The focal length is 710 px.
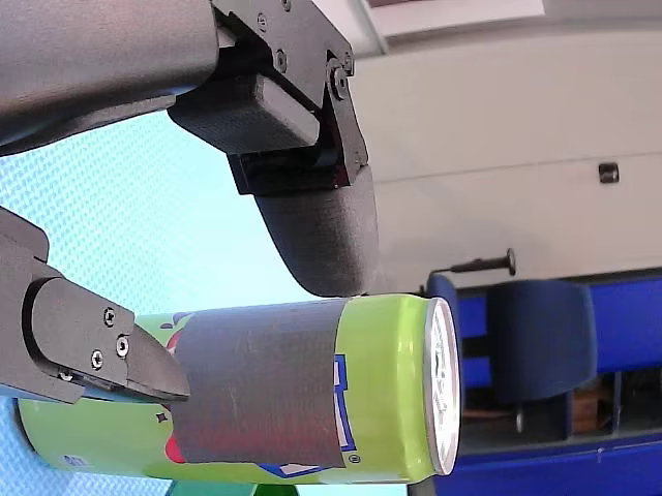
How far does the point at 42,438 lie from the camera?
0.216m

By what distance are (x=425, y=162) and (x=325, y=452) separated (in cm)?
241.1

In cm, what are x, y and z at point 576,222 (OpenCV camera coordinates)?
(111.0, -22.9, 239.4)

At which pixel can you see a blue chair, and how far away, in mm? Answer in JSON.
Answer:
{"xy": [537, 337], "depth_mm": 2300}

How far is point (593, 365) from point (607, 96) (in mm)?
981

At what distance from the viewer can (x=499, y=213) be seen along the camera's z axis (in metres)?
2.483

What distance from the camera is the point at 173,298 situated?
338mm

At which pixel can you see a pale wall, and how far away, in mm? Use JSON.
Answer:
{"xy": [497, 134], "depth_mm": 2355}

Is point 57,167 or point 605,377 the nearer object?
point 57,167

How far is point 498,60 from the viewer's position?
222.6 cm

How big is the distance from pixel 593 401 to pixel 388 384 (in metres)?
3.077

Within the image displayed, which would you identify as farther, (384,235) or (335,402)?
(384,235)

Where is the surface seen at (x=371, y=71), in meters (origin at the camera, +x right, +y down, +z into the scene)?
(0.327, -0.763, 2.397)

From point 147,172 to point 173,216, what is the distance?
31 mm

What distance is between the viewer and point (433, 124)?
2413 millimetres

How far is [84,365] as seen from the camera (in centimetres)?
11.8

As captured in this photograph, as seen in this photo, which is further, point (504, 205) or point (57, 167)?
point (504, 205)

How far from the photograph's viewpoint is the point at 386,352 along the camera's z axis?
0.179 metres

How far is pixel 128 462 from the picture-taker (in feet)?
0.690
